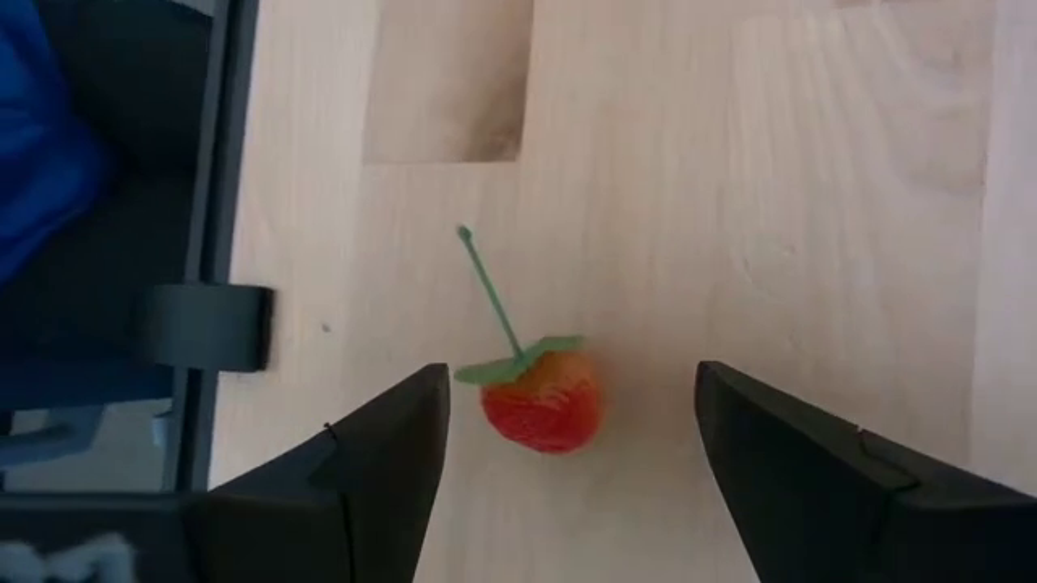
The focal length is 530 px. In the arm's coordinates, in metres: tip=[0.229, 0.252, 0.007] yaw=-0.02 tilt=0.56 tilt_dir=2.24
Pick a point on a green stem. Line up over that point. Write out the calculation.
Green stem: pixel (462, 229)
Where the gripper would land: (569, 382)
Error right in the picture ≈ -0.032 m
Error up in the picture ≈ 0.036 m
Picture right, in the arm's axes = (cos(yaw), sin(yaw)) = (cos(-0.02), sin(-0.02)) = (1.000, -0.020)
Picture up, in the arm's axes = (-sin(yaw), cos(yaw)) = (0.020, 1.000)
Move = error right * picture right + error up * picture up = -0.032 * (1.000, -0.020) + 0.036 * (0.020, 1.000) = (-0.031, 0.037) m
New position = tip + move = (0.229, 0.252) + (-0.031, 0.037) = (0.198, 0.289) m
Distance to move = sqrt((-0.031)^2 + 0.037^2) = 0.048 m
Lined up to begin with (within 0.02 m)? 0.048 >= 0.02, so no
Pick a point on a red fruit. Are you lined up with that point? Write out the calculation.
Red fruit: pixel (541, 407)
Where the gripper would land: (569, 382)
Error right in the picture ≈ -0.005 m
Error up in the picture ≈ -0.005 m
Picture right, in the arm's axes = (cos(yaw), sin(yaw)) = (cos(-0.02), sin(-0.02)) = (1.000, -0.020)
Picture up, in the arm's axes = (-sin(yaw), cos(yaw)) = (0.020, 1.000)
Move = error right * picture right + error up * picture up = -0.005 * (1.000, -0.020) + (-0.005) * (0.020, 1.000) = (-0.005, -0.005) m
New position = tip + move = (0.229, 0.252) + (-0.005, -0.005) = (0.224, 0.247) m
Distance to move = sqrt((-0.005)^2 + (-0.005)^2) = 0.007 m
Lined up (within 0.02 m)? 0.007 < 0.02, so yes
